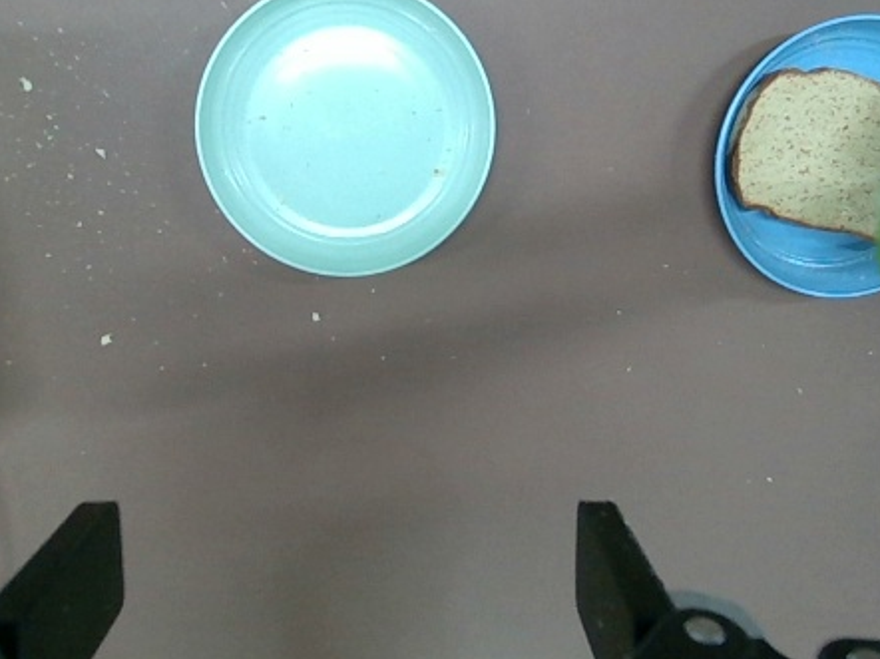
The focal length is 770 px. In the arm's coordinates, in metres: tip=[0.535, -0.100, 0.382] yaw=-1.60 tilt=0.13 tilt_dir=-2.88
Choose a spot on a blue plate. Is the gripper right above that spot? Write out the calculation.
Blue plate: at (343, 108)
Spot straight below the gripper: (365, 200)
Gap right in the picture ≈ -0.013 m
Gap up in the picture ≈ 0.064 m
Picture right, in the arm's axes = (cos(yaw), sin(yaw)) = (cos(-1.60), sin(-1.60)) = (-0.029, -1.000)
Picture up, in the arm's axes = (-sin(yaw), cos(yaw)) = (1.000, -0.029)
Move = gap right × picture right + gap up × picture up = -0.013 × (-0.029, -1.000) + 0.064 × (1.000, -0.029) = (0.064, 0.011) m
Target = tip + move = (0.535, -0.100) + (0.064, 0.011) = (0.599, -0.089) m
Length of the move = √(0.064² + 0.011²) = 0.065 m
Lined up (within 0.02 m)? 0.065 ≥ 0.02, so no
